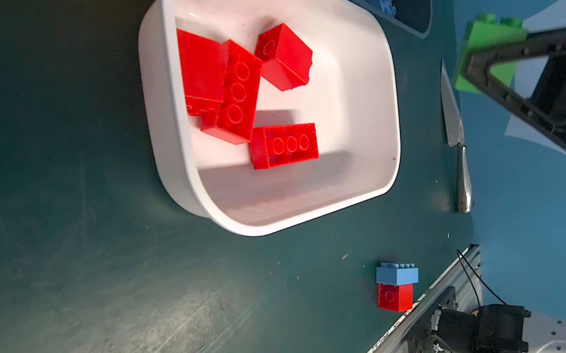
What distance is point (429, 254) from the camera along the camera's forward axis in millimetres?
534

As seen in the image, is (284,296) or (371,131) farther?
(371,131)

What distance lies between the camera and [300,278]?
0.319m

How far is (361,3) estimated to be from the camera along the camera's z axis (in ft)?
0.954

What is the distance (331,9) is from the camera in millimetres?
275

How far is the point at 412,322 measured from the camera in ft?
1.577

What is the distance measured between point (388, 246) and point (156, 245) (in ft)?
1.024

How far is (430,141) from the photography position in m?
0.551

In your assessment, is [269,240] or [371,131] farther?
[371,131]

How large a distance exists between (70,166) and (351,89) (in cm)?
26.2

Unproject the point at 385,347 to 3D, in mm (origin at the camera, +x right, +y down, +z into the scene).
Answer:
(141, 217, 425)

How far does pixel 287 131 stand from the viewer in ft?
0.941

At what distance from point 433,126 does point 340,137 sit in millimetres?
290

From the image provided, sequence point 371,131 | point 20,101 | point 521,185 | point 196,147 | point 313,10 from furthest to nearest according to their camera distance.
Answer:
point 521,185 > point 371,131 > point 313,10 > point 196,147 > point 20,101

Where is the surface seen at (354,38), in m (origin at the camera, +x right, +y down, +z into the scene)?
(0.072, -0.126, 0.316)

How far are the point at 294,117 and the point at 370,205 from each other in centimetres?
16.0

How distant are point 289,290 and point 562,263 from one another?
685 millimetres

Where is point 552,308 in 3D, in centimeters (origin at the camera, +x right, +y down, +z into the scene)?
(61.0, 27.9, 65.4)

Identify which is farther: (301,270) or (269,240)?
(301,270)

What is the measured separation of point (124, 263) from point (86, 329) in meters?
0.036

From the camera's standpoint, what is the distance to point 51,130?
7.59 inches

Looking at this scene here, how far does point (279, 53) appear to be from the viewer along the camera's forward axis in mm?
266

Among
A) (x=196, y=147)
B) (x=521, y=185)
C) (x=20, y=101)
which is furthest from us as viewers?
(x=521, y=185)
